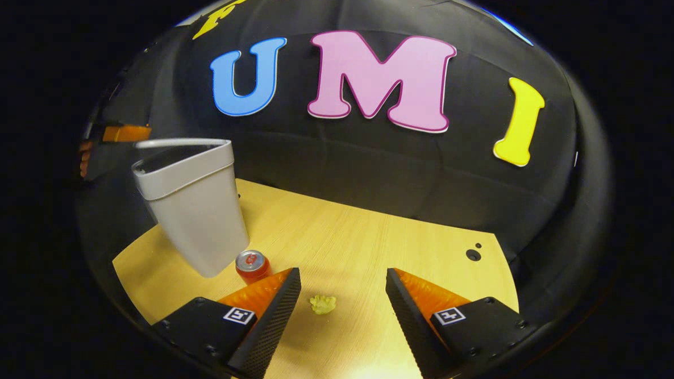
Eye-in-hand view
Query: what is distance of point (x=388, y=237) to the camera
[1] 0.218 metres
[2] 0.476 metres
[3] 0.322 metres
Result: [2]
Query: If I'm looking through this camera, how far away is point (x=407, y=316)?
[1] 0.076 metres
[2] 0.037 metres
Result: [1]
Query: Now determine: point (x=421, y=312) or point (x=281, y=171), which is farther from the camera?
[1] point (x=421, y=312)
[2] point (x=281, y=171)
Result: [2]
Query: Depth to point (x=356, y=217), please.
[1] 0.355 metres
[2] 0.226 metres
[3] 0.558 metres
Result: [3]
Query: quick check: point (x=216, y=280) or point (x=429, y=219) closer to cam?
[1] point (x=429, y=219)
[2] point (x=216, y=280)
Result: [2]
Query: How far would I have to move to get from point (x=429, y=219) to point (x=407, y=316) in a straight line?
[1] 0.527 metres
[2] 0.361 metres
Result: [1]
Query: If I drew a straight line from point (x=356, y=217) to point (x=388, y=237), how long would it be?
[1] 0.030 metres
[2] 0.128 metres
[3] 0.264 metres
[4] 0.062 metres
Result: [2]
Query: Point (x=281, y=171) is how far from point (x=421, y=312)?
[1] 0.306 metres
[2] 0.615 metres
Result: [2]
